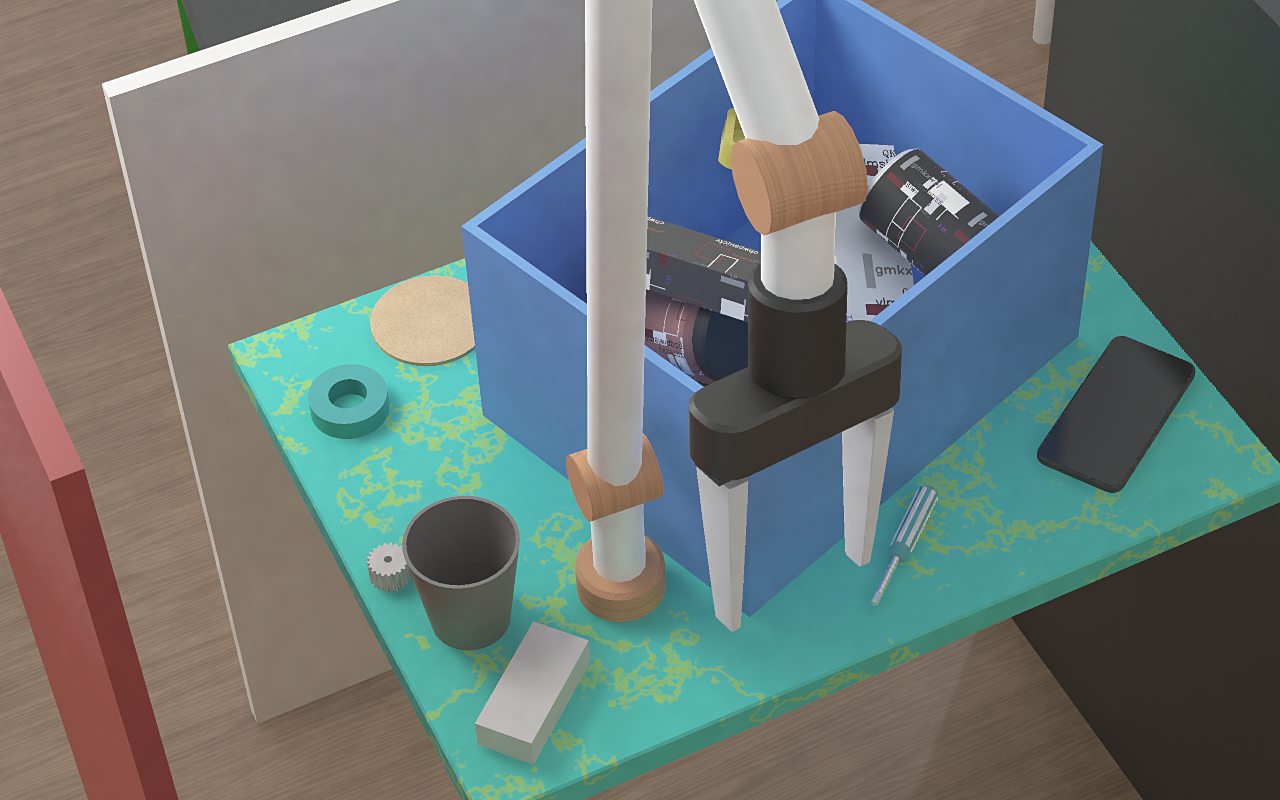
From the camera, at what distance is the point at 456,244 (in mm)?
2715

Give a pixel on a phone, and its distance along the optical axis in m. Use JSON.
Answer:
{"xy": [1116, 414], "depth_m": 2.241}

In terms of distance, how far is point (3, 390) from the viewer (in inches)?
64.89

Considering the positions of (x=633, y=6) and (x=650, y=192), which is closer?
(x=633, y=6)

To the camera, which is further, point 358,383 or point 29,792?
point 29,792

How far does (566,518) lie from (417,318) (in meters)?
0.252

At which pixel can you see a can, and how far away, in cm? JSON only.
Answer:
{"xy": [922, 210], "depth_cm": 217.8}

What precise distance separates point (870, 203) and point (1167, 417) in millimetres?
300

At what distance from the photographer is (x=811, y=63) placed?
2.342m

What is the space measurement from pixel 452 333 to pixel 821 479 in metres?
0.395

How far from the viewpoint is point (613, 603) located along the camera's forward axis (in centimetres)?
210.8

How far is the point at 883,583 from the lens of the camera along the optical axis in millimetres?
2132

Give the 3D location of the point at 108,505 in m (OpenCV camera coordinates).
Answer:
(-0.637, 0.126, 3.322)

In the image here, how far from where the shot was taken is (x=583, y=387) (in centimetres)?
211.2

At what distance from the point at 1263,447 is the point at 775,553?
1.389 feet

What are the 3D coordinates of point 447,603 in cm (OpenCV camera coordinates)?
(-14.3, 15.1, 205.8)

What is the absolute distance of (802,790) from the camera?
3026mm

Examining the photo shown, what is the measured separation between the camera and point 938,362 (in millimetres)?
2134

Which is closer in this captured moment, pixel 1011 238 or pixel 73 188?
pixel 1011 238
